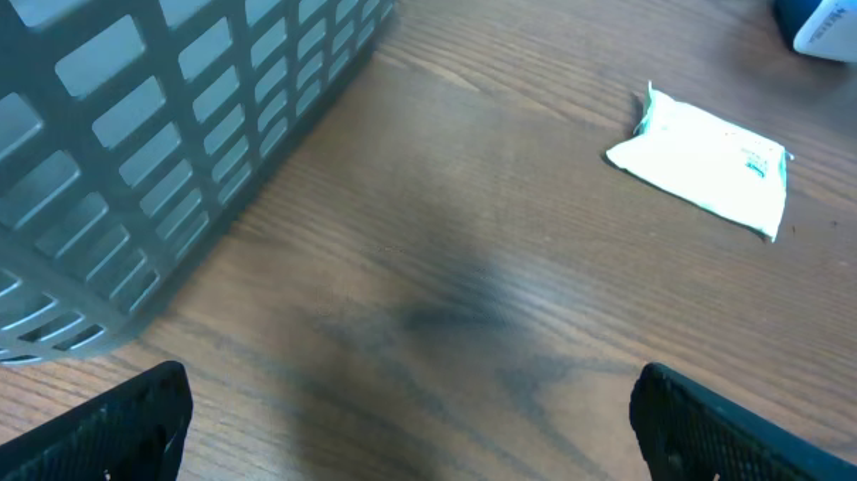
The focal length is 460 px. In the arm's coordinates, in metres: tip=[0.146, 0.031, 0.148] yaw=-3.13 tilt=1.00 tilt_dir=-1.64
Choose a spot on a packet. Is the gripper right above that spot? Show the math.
Packet: pixel (706, 163)
Where the gripper would land: (364, 454)
Gap right in the image: about 0.232 m
Gap up in the image: about 0.187 m
Image right, in the arm's axes = (cos(yaw), sin(yaw)) = (cos(-3.13), sin(-3.13)) = (-1.000, -0.012)
Image up, in the arm's axes = (-sin(yaw), cos(yaw)) = (0.012, -1.000)
Move = gap right * image right + gap up * image up = 0.232 * (-1.000, -0.012) + 0.187 * (0.012, -1.000) = (-0.230, -0.190) m
Target = tip + move = (0.146, 0.031) + (-0.230, -0.190) = (-0.084, -0.159) m
Length of the move = sqrt((-0.230)^2 + (-0.190)^2) = 0.298 m
Lined up (within 0.02 m)? 0.298 >= 0.02, so no
